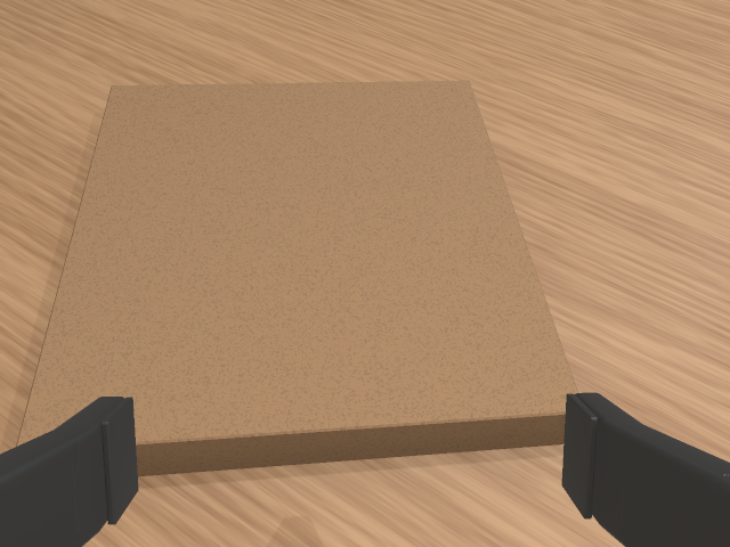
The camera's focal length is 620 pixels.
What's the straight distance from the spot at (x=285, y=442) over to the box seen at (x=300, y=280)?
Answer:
The distance is about 7.5 cm.
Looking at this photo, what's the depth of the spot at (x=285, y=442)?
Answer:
Depth: 24.5 cm.
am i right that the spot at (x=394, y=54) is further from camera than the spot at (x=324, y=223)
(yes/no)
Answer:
Yes.
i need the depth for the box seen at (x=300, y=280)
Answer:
Its depth is about 28.5 cm.
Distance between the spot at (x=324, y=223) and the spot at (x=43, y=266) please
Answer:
approx 14.8 cm
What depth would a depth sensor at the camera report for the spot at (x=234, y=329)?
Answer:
The depth is 26.7 cm.
